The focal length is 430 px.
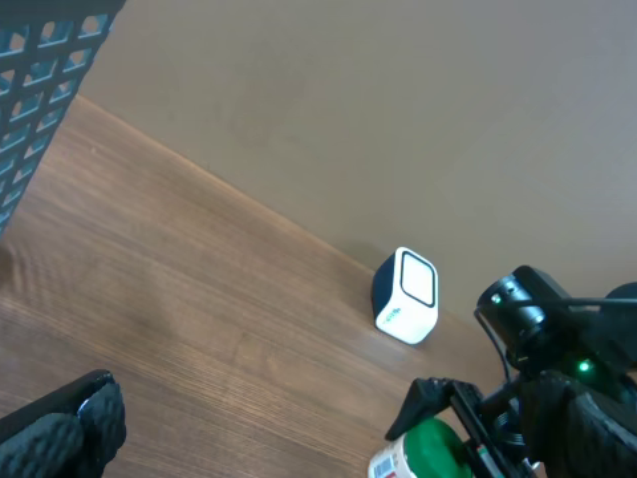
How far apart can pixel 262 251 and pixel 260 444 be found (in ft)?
0.904

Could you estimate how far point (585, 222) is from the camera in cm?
69.3

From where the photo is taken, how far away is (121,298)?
16.22 inches

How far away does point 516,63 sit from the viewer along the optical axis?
22.36 inches

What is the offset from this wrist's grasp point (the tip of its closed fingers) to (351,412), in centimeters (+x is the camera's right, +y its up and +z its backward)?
(3.5, -15.9, -38.2)

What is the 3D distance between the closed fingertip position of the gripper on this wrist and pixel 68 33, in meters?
0.232

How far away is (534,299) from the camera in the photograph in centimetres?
36.1

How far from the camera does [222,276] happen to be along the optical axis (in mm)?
518

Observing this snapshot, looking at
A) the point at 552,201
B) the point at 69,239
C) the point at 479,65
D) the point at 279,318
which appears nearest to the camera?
the point at 69,239

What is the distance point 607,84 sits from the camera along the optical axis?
57.7 centimetres

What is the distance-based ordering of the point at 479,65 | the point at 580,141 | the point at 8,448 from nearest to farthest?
the point at 8,448, the point at 479,65, the point at 580,141

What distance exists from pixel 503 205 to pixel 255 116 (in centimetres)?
41.2

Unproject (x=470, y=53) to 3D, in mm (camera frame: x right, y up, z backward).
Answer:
(202, 246, -566)

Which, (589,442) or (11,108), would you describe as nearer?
(589,442)

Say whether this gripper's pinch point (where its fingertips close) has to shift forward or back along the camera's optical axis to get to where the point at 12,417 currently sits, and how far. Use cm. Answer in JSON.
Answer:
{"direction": "back", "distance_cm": 2.5}

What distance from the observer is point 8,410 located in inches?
11.54

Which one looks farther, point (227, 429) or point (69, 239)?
point (69, 239)

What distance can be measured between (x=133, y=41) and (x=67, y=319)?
395 mm

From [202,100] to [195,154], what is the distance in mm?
85

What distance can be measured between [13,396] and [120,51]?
464mm

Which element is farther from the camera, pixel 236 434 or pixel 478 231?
pixel 478 231

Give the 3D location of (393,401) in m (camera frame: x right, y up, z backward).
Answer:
(0.093, -0.201, -0.530)

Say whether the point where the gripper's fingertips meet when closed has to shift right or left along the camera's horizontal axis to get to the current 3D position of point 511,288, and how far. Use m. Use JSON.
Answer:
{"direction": "right", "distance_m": 0.170}

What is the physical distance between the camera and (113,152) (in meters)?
0.568

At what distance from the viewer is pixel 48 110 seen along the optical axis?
10.41 inches

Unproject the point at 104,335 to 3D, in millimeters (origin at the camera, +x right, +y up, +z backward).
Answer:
(-184, -83, -374)

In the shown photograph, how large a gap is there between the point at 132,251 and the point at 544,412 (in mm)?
448
